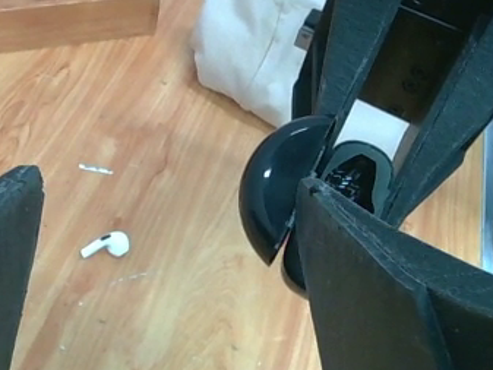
### From fingertips to the white earbud, what's the distance?
0.253 m

